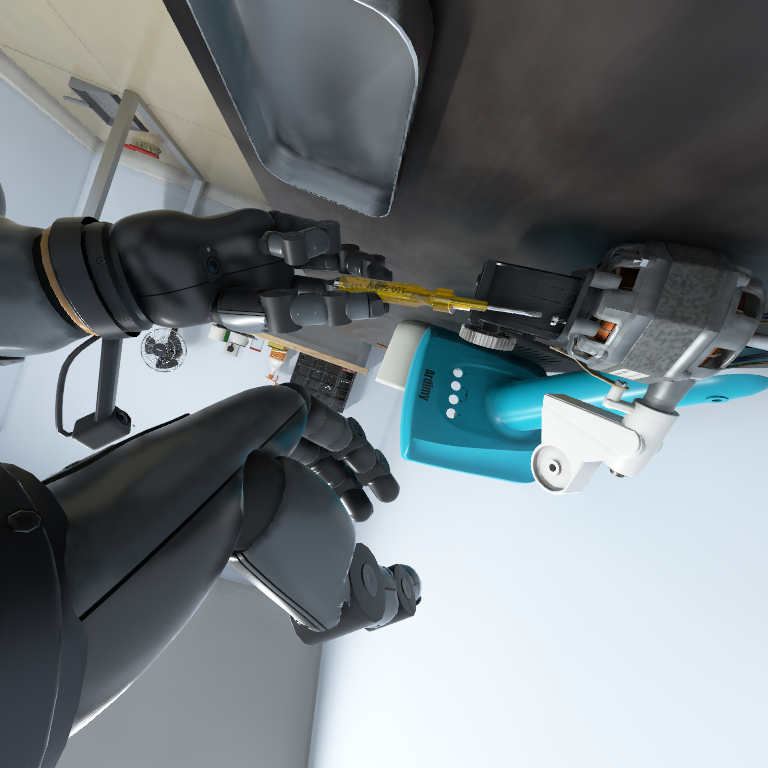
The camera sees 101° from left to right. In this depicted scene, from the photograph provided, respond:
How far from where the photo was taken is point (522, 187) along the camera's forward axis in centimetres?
18.0

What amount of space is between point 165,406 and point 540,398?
2.482 metres

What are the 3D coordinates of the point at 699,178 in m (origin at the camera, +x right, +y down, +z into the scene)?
(0.139, -0.090, 0.139)

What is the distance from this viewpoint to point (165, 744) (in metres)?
1.315

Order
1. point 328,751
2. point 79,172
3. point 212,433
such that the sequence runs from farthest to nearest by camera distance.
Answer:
point 79,172 → point 328,751 → point 212,433

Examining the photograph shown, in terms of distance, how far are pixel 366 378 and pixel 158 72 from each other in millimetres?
1781

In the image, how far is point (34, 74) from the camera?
5.262ft

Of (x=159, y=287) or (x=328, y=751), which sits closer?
(x=159, y=287)

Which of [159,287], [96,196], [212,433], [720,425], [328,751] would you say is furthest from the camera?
[96,196]

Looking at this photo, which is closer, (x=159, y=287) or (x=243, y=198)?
(x=159, y=287)

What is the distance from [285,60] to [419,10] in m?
0.081

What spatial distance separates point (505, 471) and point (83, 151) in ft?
10.047

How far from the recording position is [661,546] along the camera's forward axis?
34.4 centimetres

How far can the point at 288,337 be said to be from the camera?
2.191 meters

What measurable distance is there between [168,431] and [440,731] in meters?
0.848

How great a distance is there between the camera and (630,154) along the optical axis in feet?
0.457

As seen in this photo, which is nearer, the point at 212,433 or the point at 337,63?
the point at 212,433

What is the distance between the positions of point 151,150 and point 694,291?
271.2 cm

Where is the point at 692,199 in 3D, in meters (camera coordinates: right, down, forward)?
(0.146, -0.088, 0.151)

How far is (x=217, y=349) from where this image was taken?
2215mm

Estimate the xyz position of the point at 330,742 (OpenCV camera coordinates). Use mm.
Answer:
(-204, 1368, 1212)

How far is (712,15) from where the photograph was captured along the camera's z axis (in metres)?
0.091

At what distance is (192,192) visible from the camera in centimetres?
209.9
